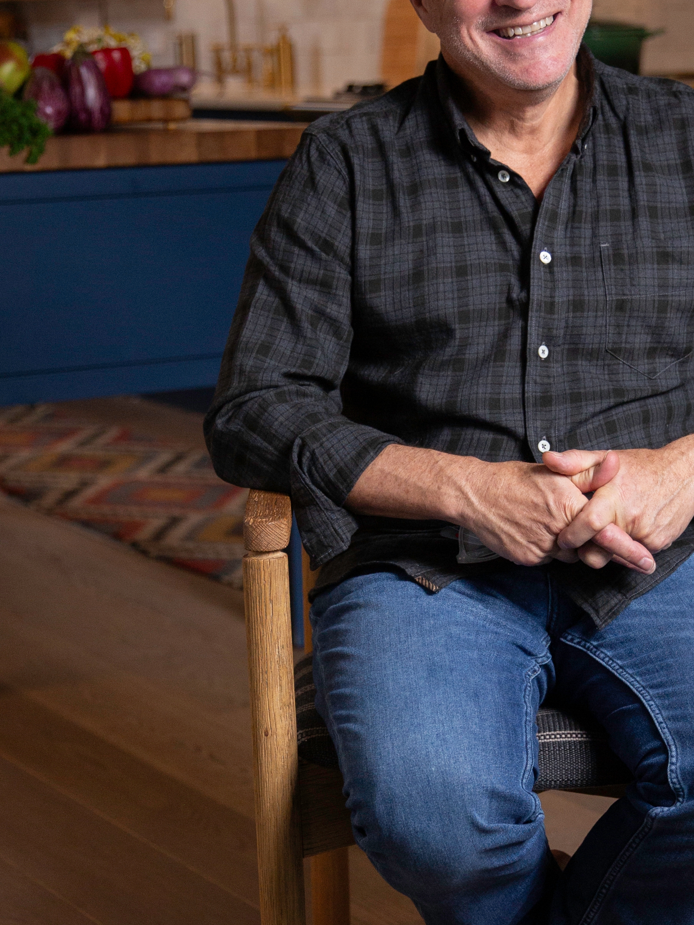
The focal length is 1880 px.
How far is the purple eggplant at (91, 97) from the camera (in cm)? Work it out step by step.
Edge pixels: (83, 52), (91, 132)
Physical size ≈ 13.6 cm
Size in the image = √((91 − 83)² + (132 − 52)²) = 80 px
Depth = focal length × physical size ÷ size in the image = 1880 × 13.6 ÷ 80 = 319.6 cm
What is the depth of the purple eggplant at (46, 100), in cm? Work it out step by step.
Edge pixels: (30, 73), (67, 121)
Physical size ≈ 10.2 cm
Size in the image = √((67 − 30)² + (121 − 73)²) = 61 px
Depth = focal length × physical size ÷ size in the image = 1880 × 10.2 ÷ 61 = 314.4 cm
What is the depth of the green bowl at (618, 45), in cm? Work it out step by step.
Edge pixels: (589, 19), (658, 32)
Physical size ≈ 16.1 cm
Size in the image = √((658 − 589)² + (32 − 19)²) = 70 px
Depth = focal length × physical size ÷ size in the image = 1880 × 16.1 ÷ 70 = 432.4 cm
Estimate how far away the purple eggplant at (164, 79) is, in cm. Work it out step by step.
Edge pixels: (133, 83), (196, 79)
Physical size ≈ 11.7 cm
Size in the image = √((196 − 133)² + (83 − 79)²) = 63 px
Depth = focal length × physical size ÷ size in the image = 1880 × 11.7 ÷ 63 = 349.1 cm
